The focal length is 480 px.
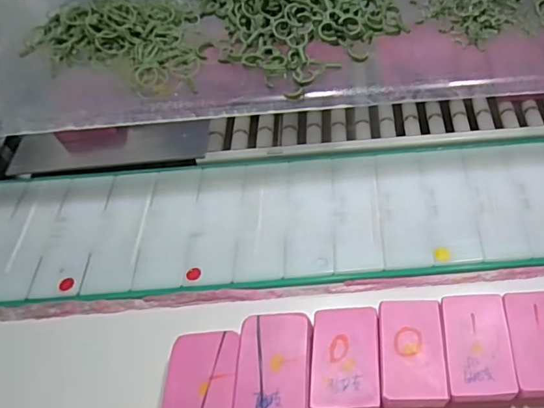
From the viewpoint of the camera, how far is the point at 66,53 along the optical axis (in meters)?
0.416

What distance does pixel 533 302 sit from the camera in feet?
0.993

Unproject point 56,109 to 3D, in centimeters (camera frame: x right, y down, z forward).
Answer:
(-14.9, -6.9, 39.9)

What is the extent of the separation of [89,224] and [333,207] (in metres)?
0.201

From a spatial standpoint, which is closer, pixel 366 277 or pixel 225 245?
pixel 366 277

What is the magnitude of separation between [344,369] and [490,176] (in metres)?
0.201

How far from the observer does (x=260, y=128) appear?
0.481m

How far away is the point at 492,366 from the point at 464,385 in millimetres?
23

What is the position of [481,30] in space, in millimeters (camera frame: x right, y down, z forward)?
(157, -130, 336)

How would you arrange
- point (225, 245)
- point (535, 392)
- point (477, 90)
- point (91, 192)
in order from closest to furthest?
point (535, 392) → point (477, 90) → point (225, 245) → point (91, 192)

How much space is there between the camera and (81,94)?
0.401 meters

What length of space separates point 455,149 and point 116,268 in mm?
292

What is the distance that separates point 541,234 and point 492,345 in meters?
0.107

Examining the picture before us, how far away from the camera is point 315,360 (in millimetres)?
317

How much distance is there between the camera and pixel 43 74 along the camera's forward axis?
1.372 ft

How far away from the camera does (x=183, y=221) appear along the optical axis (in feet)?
1.383

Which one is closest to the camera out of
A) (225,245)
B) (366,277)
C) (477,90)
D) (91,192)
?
(477,90)

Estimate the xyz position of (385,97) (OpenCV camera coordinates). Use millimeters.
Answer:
(83, -77, 339)

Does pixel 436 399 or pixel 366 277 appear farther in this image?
pixel 366 277

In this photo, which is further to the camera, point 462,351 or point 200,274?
point 200,274

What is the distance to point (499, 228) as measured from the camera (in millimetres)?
353

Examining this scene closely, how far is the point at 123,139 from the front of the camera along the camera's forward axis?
0.521 m

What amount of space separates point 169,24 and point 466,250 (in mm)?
288
